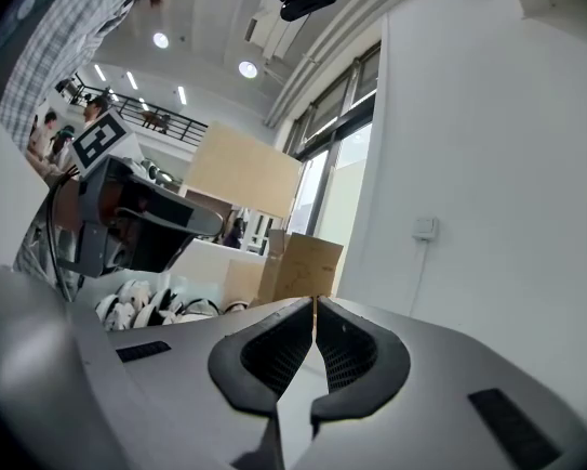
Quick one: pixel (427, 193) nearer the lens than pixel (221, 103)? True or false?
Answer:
true
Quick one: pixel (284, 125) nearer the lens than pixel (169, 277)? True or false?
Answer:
false
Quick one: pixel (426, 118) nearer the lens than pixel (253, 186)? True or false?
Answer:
true
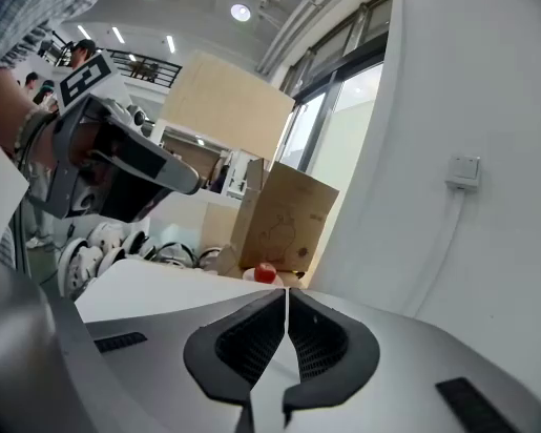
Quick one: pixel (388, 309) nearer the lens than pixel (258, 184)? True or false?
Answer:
true
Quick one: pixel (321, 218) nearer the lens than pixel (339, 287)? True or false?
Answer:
false
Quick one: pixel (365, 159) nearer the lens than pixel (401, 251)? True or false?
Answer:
false
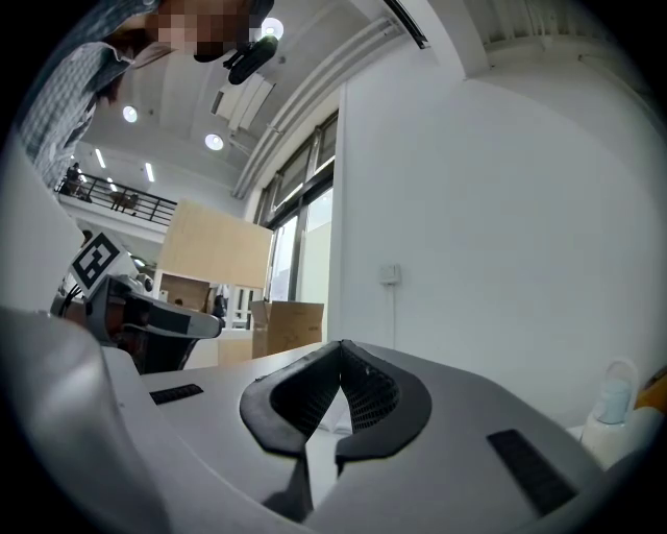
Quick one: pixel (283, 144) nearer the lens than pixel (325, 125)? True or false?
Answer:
false
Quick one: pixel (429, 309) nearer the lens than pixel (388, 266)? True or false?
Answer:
true
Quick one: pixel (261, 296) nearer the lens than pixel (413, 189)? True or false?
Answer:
false
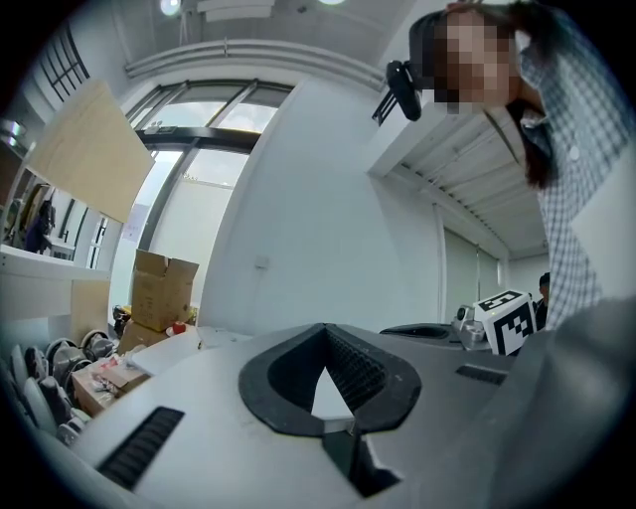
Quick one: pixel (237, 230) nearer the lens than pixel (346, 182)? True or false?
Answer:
true
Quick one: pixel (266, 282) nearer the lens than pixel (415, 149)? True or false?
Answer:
true
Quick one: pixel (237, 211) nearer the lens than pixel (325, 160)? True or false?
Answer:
true
